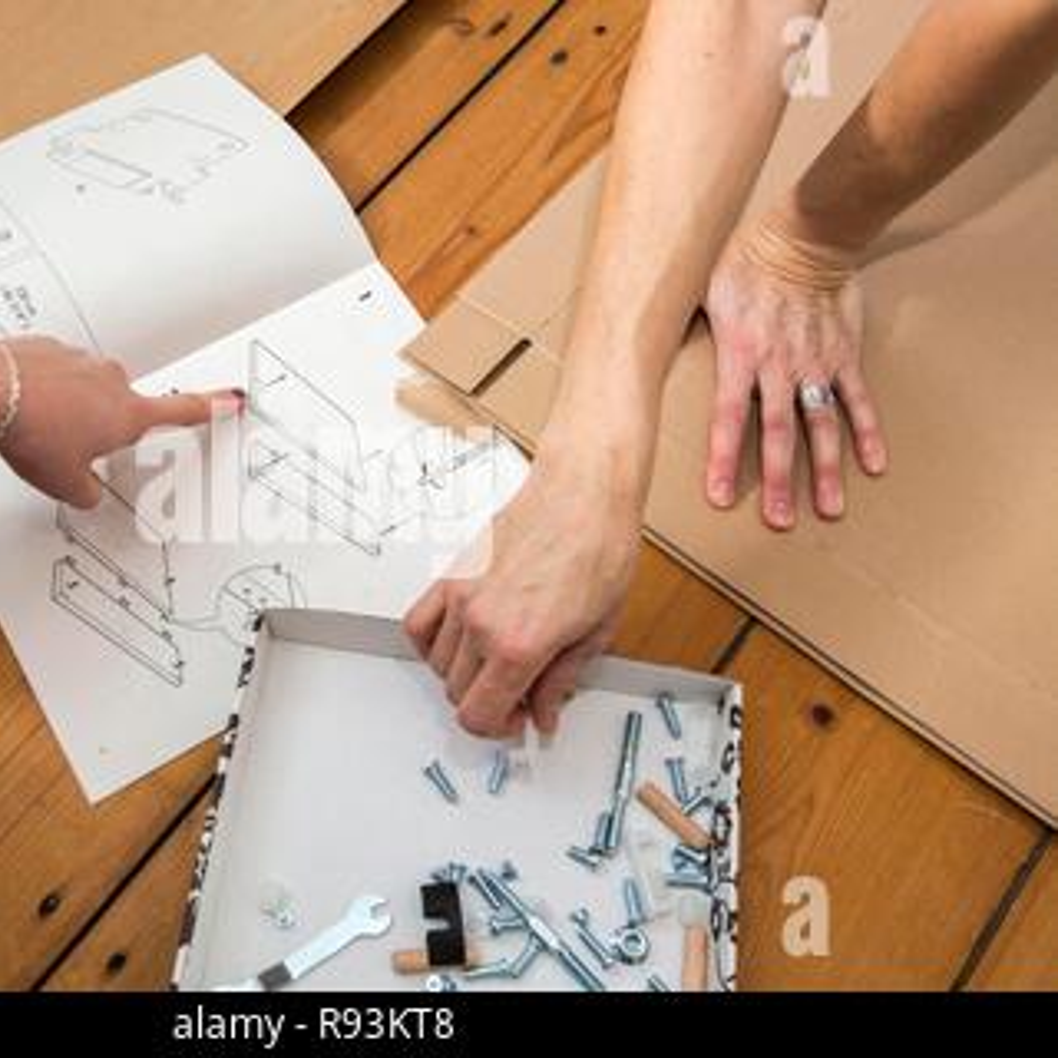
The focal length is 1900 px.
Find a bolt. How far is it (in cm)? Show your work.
Location: (623, 785)
Endpoints: (610, 854), (636, 712)
Size in the image = √((636 − 610)² + (854 − 712)²) = 144 px
Actual size ≈ 7.0 cm
Distance from the camera = focal length × actual size / size in the image = 1900 × 7.0 / 144 = 92.4 cm
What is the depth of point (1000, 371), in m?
1.017
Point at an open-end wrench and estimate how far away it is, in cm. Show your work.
Location: (322, 947)
Endpoints: (216, 990), (385, 907)
Size in the image = √((385 − 216)² + (990 − 907)²) = 188 px
Actual size ≈ 8.8 cm
Distance from the camera = focal length × actual size / size in the image = 1900 × 8.8 / 188 = 88.9 cm
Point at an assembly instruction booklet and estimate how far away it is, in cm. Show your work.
Location: (173, 309)
Endpoints: (54, 123), (226, 719)
Size in the image = √((226 − 54)² + (719 − 123)²) = 620 px
Actual size ≈ 34.0 cm
Distance from the camera = focal length × actual size / size in the image = 1900 × 34.0 / 620 = 104.2 cm
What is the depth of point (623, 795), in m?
0.918
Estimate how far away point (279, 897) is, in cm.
89.7
